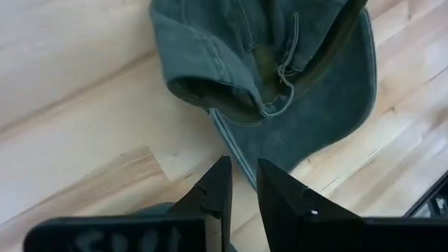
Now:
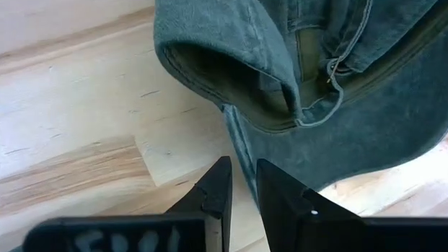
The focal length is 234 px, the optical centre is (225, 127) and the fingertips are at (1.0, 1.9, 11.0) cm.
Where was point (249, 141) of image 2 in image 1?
[231, 132]
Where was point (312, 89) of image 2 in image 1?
[273, 87]
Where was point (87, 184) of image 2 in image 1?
[119, 187]
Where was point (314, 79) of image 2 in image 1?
[273, 80]
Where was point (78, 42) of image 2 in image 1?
[101, 84]
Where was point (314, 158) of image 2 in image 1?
[286, 140]
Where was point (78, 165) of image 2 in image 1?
[111, 174]
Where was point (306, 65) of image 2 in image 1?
[264, 72]
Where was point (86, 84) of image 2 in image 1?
[109, 112]
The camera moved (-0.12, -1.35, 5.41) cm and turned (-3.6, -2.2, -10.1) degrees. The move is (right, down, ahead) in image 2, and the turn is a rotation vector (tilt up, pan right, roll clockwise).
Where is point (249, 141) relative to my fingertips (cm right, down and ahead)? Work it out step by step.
In image 1: (231, 132)
Lens distortion: small
With the camera's turn undone = (231, 132) rotated by (3.6, 2.2, 10.1) degrees = (240, 119)
Shift in y = 119 - 141 = -22 px
Pixels from centre = 119 - 127 = -8 px
Depth = (focal length · move down - pixels from centre · move ahead) / shift = (234 · (-1.35) - (-8) · 5.41) / (-22) = (-315.9 - (-43.28)) / (-22) = -272.62 / (-22) = 12.4 cm
Right of the camera = (x - centre x) · depth / focal length = (249 - 225) · 12.4 / 234 = 1.3 cm
Down from the camera = (y - centre y) · depth / focal length = (141 - 127) · 12.4 / 234 = 0.7 cm
Offset = (right, down, depth) - fingertips = (1.3, 0.7, 12.4) - (1.0, 1.9, 11.0) = (0.3, -1.2, 1.4) cm
Between the fingers? no
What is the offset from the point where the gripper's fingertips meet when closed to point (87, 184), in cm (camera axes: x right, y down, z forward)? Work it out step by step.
In image 1: (119, 187)
Lens distortion: small
With the camera's turn undone = (119, 187) rotated by (3.6, 2.2, 10.1) degrees = (123, 153)
Shift in x = 123 - 87 = 36 px
Pixels from centre = 123 - 225 = -102 px
Depth = (focal length · move right - pixels from centre · move ahead) / shift = (234 · (-0.12) - (-102) · 5.41) / 36 = (-28.08 - (-551.82)) / 36 = 523.74 / 36 = 14.5 cm
Right of the camera = (x - centre x) · depth / focal length = (87 - 225) · 14.5 / 234 = -8.6 cm
Down from the camera = (y - centre y) · depth / focal length = (184 - 127) · 14.5 / 234 = 3.5 cm
Offset = (right, down, depth) - fingertips = (-8.6, 3.5, 14.5) - (1.0, 1.9, 11.0) = (-9.6, 1.6, 3.5) cm
Between the fingers? no
